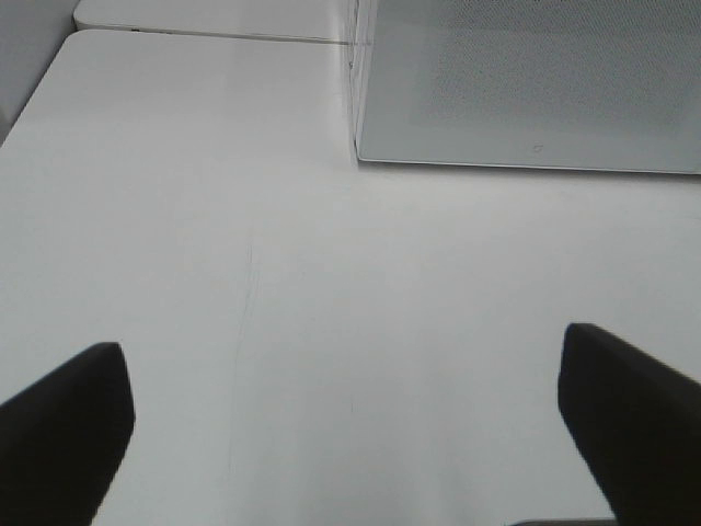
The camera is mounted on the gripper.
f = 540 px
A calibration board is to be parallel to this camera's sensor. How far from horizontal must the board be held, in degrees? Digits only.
39

